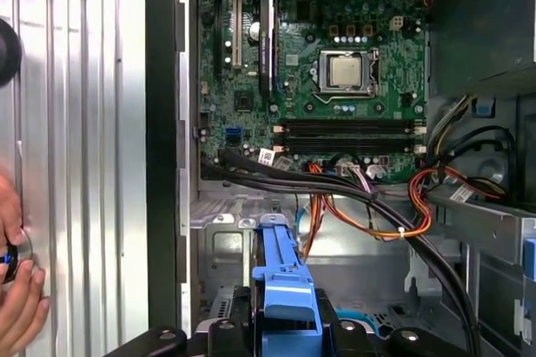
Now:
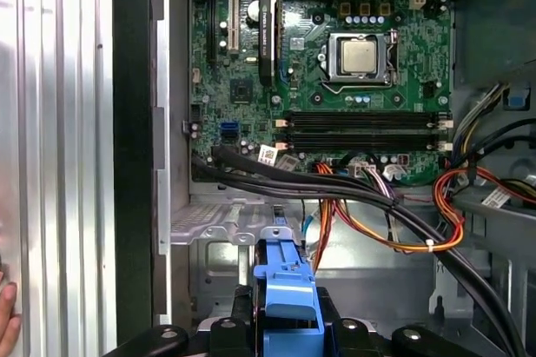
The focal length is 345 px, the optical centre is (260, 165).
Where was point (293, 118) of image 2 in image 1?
[288, 124]
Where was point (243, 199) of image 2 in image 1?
[245, 195]
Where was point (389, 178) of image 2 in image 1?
[372, 176]
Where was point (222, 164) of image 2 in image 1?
[227, 164]
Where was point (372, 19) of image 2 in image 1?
[357, 39]
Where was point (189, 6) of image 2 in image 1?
[198, 27]
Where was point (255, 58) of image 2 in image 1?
[256, 72]
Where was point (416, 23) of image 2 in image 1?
[395, 42]
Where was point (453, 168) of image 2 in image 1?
[426, 167]
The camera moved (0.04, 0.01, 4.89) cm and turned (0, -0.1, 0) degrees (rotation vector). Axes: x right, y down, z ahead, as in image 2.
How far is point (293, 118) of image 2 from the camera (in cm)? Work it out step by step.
Match in image 1: (288, 124)
Lens distortion: small
Corrected for the turn = (288, 124) rotated by (0, 0.1, 0) degrees = (289, 124)
Parallax in y = 124 - 118 = 6 px, too small to triangulate
Estimated depth: about 31.7 cm
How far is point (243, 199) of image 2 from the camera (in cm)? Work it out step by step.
Match in image 1: (245, 195)
Lens distortion: small
Corrected for the turn = (245, 195) rotated by (0, 0.1, 0) degrees = (246, 195)
Parallax in y = 195 - 199 = -4 px, too small to triangulate
Estimated depth: about 33.4 cm
